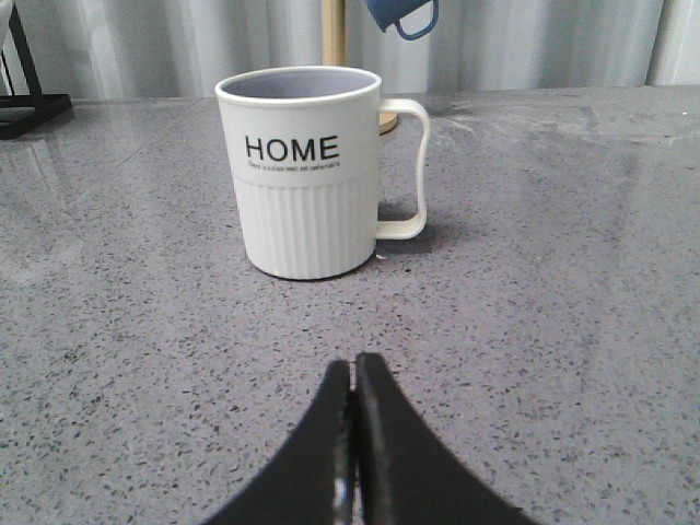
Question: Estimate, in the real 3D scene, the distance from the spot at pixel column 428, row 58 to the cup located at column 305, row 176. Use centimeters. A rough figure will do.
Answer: 48

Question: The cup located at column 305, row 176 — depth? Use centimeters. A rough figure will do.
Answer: 26

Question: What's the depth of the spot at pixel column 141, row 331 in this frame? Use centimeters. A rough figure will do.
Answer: 25

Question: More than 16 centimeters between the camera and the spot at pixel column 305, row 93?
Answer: Yep

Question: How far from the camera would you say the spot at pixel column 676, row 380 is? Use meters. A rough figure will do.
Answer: 0.22

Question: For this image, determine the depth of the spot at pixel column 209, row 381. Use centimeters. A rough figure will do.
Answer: 22

